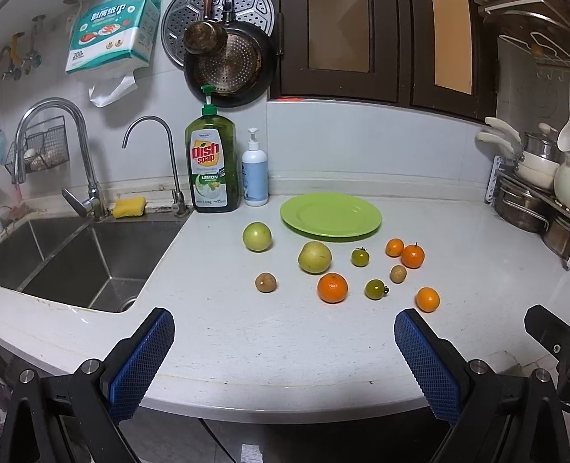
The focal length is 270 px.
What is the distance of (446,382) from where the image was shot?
62 mm

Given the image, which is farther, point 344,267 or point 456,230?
point 456,230

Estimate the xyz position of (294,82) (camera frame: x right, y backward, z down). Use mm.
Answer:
(26, -646, -407)

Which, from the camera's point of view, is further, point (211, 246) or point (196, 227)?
point (196, 227)

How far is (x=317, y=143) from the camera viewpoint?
0.66m

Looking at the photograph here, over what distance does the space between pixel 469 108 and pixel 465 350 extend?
774mm

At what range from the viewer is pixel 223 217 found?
59.9cm

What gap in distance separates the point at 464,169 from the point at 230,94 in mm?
712

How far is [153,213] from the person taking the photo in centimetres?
66.0

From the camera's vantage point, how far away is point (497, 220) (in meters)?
0.60

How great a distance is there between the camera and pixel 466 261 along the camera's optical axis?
0.43 meters

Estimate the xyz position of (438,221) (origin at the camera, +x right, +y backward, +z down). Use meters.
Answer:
(0.381, -0.586, -0.027)

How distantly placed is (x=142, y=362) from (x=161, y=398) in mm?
206

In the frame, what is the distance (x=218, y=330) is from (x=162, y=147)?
1.842ft

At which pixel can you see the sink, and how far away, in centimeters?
[70, 257], 53.3 centimeters

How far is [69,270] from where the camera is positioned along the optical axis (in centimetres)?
52.3

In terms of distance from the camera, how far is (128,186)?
0.70 meters

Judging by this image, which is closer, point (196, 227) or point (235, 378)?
point (235, 378)
